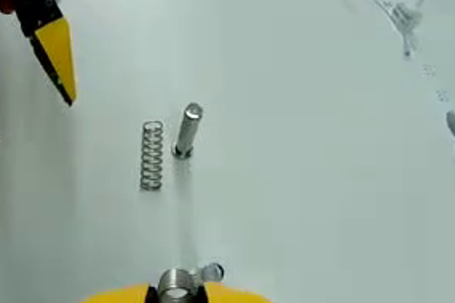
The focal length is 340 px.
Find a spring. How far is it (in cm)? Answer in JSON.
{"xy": [152, 136], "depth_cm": 26.0}
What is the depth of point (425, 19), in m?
0.424
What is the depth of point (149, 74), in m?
0.295
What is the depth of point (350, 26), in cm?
37.1
